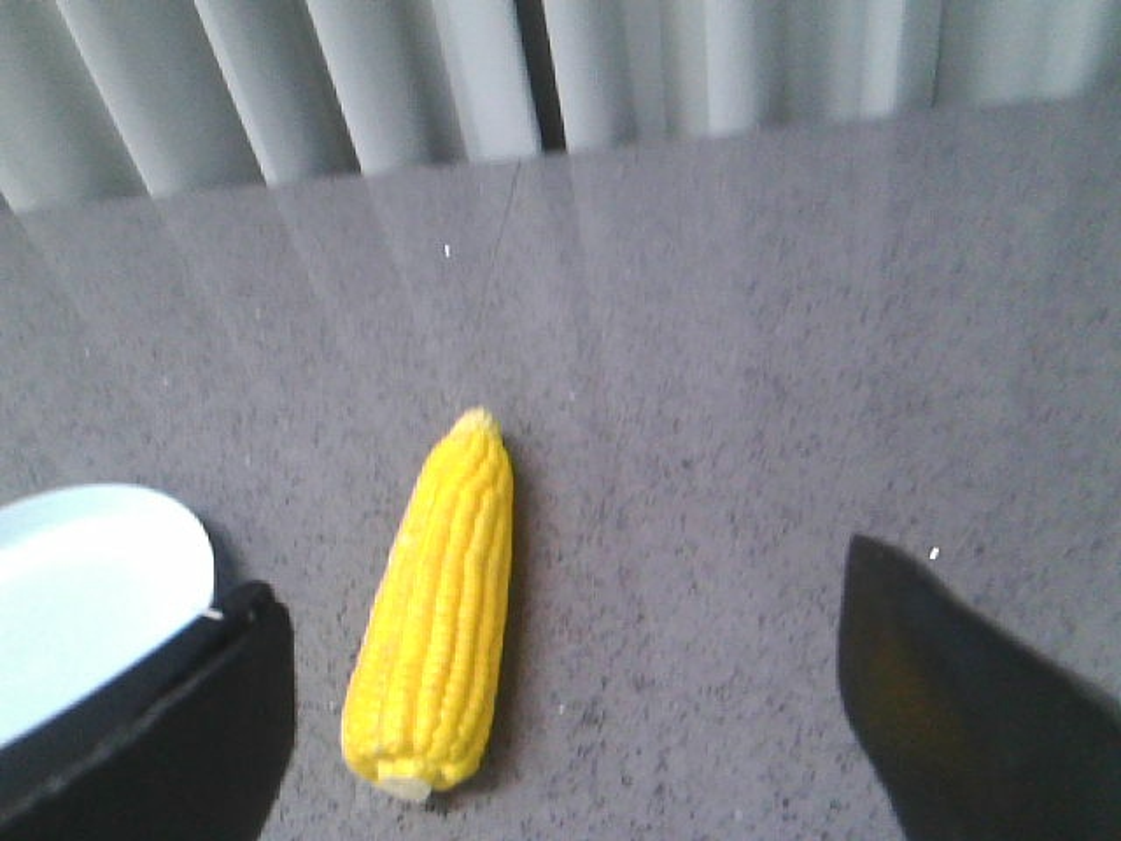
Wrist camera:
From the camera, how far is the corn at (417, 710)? Approx. 28 cm
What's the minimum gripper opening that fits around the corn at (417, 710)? Approx. 5 cm
